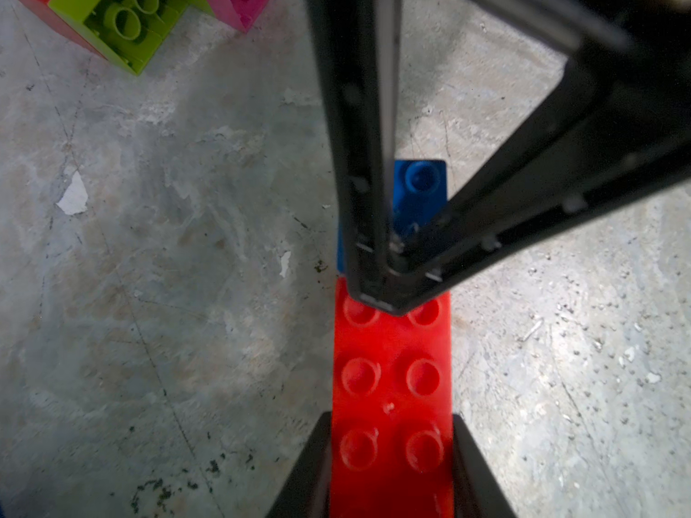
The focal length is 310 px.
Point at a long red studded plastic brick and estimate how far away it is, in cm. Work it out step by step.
Location: (391, 383)
Edge pixels: (332, 398), (451, 398)
Span in pixels = 451 − 332 = 119 px
Actual span ≈ 3.1 cm
Distance from the camera = focal length × actual span ÷ span in pixels = 310 × 3.1 ÷ 119 = 8.1 cm
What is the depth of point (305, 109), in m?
0.158
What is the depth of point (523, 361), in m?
0.134
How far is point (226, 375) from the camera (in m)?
0.137
